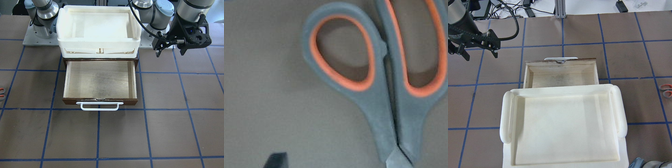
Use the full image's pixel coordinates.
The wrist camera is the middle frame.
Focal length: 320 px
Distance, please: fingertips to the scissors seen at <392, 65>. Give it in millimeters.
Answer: Around 48 millimeters.
